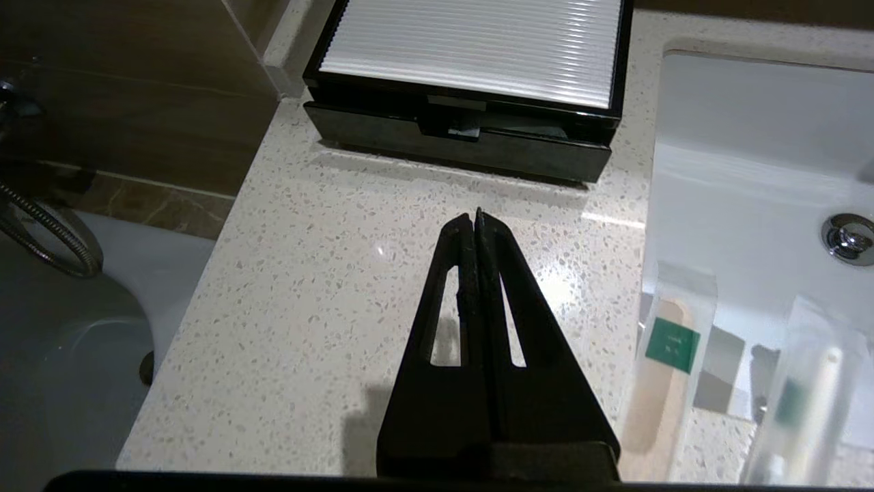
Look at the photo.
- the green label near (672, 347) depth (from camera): 11.2 inches
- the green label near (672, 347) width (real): 1.1 inches
